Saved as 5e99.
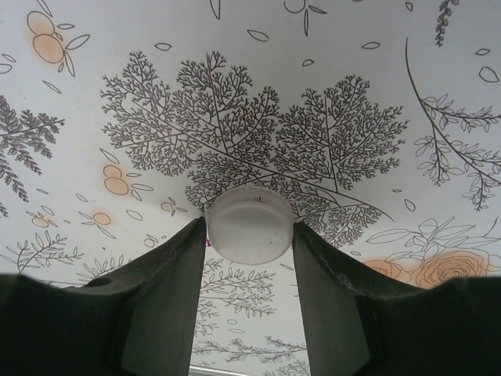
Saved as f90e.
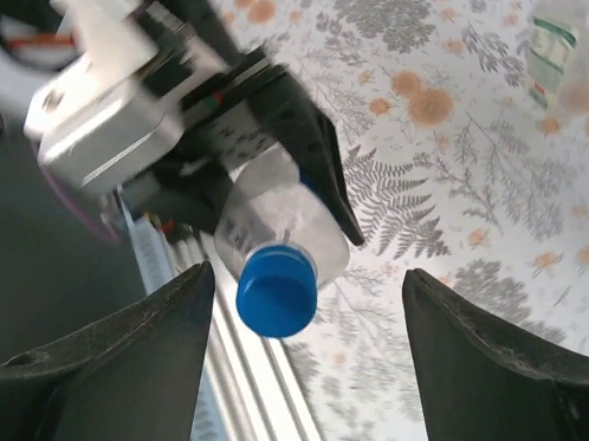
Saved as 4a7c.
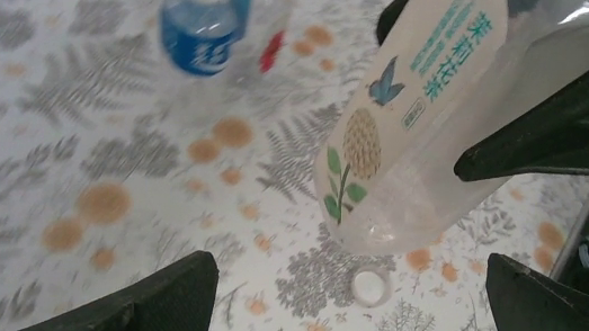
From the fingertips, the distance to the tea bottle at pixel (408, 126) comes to 2 in.
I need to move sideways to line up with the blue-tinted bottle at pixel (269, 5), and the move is 3 in to the left.
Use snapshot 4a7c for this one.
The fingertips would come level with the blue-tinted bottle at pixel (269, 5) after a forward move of 14 in.
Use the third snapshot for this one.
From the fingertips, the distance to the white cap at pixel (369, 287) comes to 11 in.
